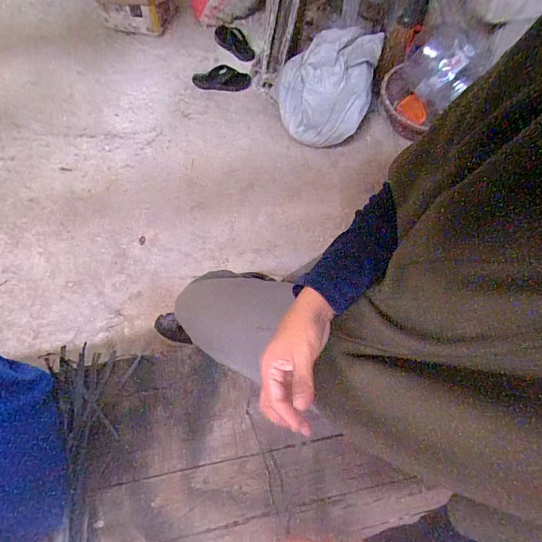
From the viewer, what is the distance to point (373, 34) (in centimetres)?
148.0

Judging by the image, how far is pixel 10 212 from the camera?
1.343m

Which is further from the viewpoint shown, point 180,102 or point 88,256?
point 180,102

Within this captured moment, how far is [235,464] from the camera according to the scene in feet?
1.713

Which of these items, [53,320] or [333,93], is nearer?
[53,320]

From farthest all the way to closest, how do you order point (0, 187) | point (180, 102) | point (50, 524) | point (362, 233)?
point (180, 102)
point (0, 187)
point (50, 524)
point (362, 233)

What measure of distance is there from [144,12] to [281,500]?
7.243ft

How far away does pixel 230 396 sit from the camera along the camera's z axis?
565 mm

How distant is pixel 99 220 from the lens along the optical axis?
1.311 meters

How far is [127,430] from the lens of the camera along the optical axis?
54.2 cm

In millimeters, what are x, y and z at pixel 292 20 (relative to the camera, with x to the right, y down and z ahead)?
(102, -1163, 1624)

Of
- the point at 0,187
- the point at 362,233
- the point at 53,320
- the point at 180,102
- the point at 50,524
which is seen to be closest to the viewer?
the point at 362,233

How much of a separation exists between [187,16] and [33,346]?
5.508 feet

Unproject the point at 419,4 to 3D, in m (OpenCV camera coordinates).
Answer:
(0.626, -1.125, 1.478)

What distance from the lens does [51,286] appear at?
121.9 cm

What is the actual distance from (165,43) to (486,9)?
4.647 feet

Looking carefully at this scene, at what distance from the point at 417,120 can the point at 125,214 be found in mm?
1252

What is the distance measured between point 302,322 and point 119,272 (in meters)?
1.045

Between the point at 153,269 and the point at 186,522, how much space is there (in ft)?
2.872

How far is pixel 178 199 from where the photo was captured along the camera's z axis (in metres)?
1.358

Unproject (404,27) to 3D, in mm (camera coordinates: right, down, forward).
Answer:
(574, -1047, 1503)

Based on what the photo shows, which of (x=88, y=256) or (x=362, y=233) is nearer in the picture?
(x=362, y=233)

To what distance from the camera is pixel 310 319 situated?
35.1 cm
